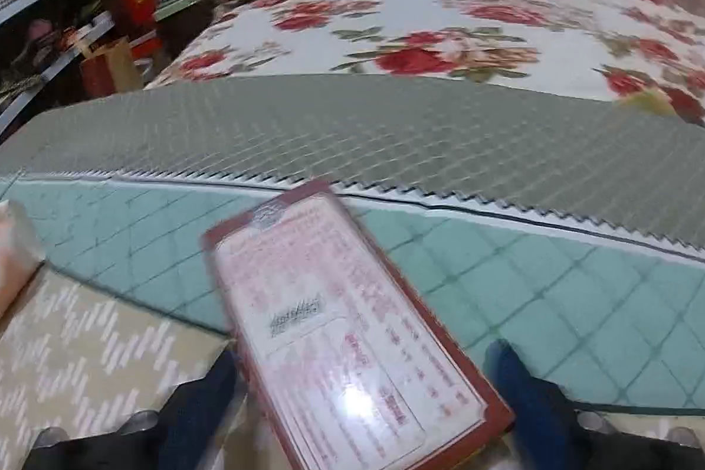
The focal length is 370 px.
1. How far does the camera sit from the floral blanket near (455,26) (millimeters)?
505 mm.
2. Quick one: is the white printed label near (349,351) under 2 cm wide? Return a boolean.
False
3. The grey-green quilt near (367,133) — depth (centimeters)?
21.9 cm.
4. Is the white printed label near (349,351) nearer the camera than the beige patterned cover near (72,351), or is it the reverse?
The white printed label.
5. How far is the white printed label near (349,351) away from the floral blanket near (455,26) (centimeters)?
59.5 cm.
